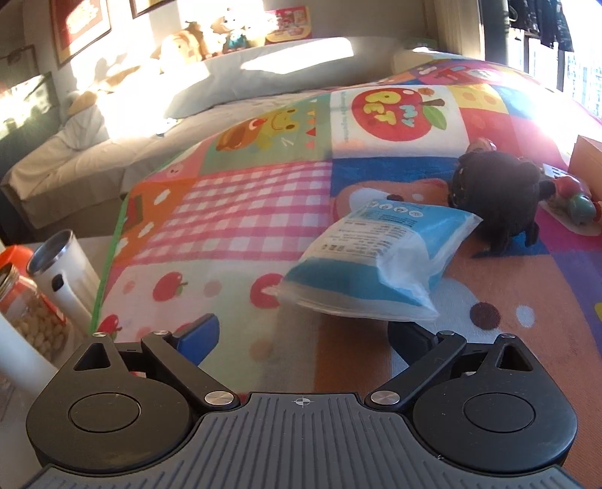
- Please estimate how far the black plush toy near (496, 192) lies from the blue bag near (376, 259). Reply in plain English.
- Around 0.113 metres.
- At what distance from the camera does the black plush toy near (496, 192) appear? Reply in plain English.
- Its depth is about 0.157 metres.
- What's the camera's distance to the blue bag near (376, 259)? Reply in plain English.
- I'd say 0.126 metres.
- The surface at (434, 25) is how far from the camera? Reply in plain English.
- Somewhere near 0.943 metres.
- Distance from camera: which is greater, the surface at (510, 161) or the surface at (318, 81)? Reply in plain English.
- Probably the surface at (318, 81).
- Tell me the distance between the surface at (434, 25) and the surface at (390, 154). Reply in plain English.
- Looks like 1.273 metres.
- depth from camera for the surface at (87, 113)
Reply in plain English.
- About 1.337 metres from the camera.
